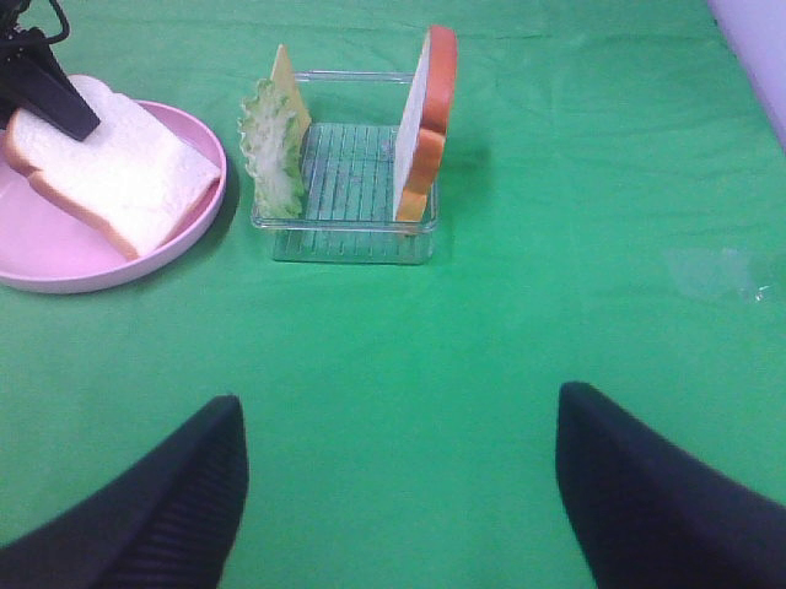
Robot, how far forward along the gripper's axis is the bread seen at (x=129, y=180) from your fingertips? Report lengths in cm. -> 36.8
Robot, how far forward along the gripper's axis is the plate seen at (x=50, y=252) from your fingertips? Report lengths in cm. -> 34.0
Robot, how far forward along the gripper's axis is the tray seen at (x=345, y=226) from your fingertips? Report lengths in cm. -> 31.4
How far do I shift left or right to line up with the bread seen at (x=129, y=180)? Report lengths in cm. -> left by 19.4
